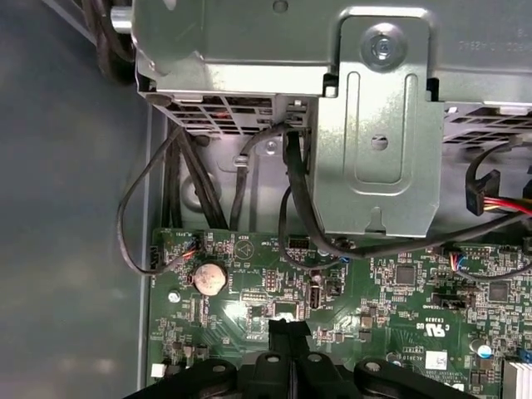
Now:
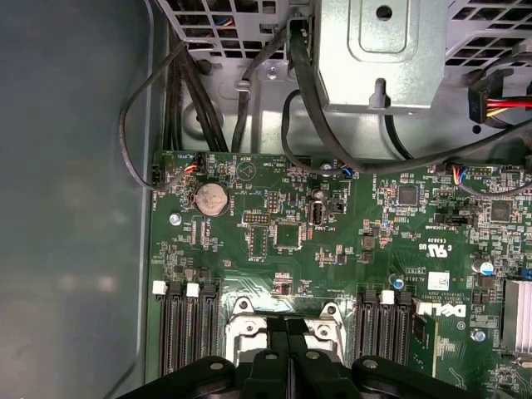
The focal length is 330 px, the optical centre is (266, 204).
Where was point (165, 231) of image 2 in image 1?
[163, 308]
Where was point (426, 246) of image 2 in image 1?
[423, 325]
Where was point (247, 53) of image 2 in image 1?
[245, 132]
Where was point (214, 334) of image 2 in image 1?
out of view
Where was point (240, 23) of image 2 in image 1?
[237, 119]
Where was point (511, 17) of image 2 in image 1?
[507, 123]
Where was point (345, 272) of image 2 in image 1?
[342, 350]
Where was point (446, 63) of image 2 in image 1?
[444, 143]
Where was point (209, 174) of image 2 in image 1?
[208, 253]
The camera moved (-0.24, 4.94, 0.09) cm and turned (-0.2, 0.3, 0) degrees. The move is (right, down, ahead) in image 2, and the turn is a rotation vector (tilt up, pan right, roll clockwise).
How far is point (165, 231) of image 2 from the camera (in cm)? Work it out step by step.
Same point in image 1: (163, 308)
Lens distortion: small
Corrected for the turn = (163, 308) rotated by (0.2, -0.3, 0) degrees = (161, 307)
Disparity in y = 307 - 231 = 76 px
Pixels from centre = 307 - 204 = 103 px
Depth = (focal length * move down - pixels from centre * move ahead) / disparity = (330 * 4.94 - 103 * 0.09) / 76 = (1630.2 - 9.27) / 76 = 1620.93 / 76 = 21.3 cm
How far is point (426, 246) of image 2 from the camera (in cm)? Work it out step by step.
Same point in image 1: (423, 325)
Lens distortion: small
Corrected for the turn = (423, 325) rotated by (0.2, -0.3, 0) degrees = (421, 323)
Disparity in y = 323 - 246 = 77 px
Pixels from centre = 323 - 204 = 119 px
Depth = (focal length * move down - pixels from centre * move ahead) / disparity = (330 * 4.94 - 119 * 0.09) / 77 = (1630.2 - 10.71) / 77 = 1619.49 / 77 = 21.0 cm
